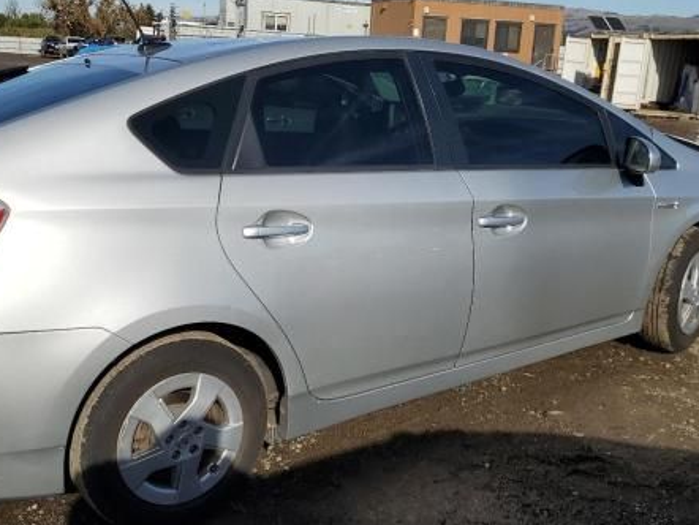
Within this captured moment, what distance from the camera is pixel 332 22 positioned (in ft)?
122

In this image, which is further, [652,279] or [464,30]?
[464,30]

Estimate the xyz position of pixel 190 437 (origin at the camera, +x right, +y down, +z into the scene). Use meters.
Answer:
(-0.54, 0.59, 2.76)

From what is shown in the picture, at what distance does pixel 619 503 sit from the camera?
321 cm

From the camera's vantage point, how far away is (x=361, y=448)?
358cm

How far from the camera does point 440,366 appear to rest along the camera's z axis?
11.3ft

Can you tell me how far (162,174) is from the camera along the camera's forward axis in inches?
103

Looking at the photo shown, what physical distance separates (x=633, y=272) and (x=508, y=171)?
1088 mm

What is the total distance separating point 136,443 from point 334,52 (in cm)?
161

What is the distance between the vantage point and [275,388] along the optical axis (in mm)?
3012

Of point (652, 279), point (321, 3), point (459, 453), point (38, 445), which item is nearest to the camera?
point (38, 445)

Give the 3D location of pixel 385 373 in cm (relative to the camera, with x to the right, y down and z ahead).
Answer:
(14, 44, 326)

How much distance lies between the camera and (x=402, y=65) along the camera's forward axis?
334 centimetres

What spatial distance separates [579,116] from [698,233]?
1188 mm

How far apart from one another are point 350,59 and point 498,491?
1.78 m

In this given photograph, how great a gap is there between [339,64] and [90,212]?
1197 mm

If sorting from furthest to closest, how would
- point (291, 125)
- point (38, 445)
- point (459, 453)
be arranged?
point (459, 453), point (291, 125), point (38, 445)

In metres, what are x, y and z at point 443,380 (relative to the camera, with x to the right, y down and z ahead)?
(0.40, 0.50, 3.51)

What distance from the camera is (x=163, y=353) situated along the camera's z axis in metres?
2.59

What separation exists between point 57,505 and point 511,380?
2.42m

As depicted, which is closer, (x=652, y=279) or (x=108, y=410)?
(x=108, y=410)

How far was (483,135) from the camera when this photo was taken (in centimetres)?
354

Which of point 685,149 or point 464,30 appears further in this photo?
point 464,30
